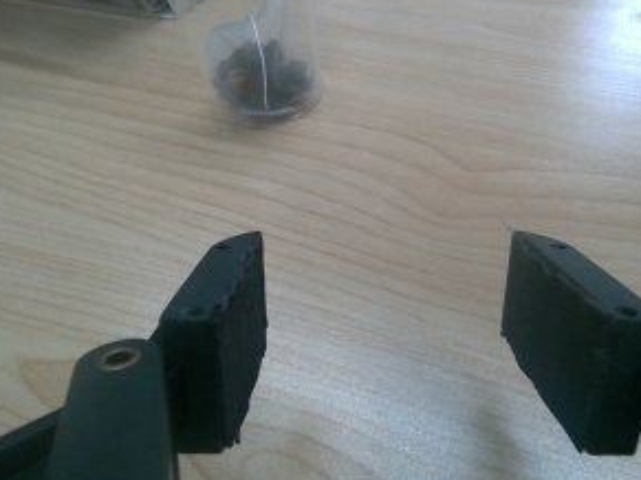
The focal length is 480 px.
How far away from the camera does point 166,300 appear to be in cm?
15.6

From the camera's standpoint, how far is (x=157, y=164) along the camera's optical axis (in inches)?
7.94

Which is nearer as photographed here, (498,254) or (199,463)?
(199,463)

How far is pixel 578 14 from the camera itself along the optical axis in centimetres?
23.8

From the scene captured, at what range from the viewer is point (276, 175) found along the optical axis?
18.8 cm

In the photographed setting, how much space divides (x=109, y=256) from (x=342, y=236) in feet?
0.269

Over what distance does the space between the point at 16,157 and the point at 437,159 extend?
18.2 centimetres

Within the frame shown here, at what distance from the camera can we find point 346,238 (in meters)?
0.163

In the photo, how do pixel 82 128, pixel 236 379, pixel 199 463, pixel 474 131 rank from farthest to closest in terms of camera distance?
pixel 82 128 → pixel 474 131 → pixel 199 463 → pixel 236 379

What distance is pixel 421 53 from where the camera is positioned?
9.09 inches

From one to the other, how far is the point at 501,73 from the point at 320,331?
14.9cm

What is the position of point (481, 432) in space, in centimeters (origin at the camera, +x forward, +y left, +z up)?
(11.7, -4.0, -4.8)

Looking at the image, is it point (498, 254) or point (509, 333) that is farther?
point (498, 254)

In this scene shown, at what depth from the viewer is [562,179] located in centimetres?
16.7

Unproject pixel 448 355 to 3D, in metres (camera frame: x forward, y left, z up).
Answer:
(0.131, -0.035, -0.032)

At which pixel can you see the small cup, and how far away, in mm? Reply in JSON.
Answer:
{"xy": [261, 60], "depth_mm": 184}

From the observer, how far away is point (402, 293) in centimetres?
14.6

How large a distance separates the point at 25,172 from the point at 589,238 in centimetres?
22.1
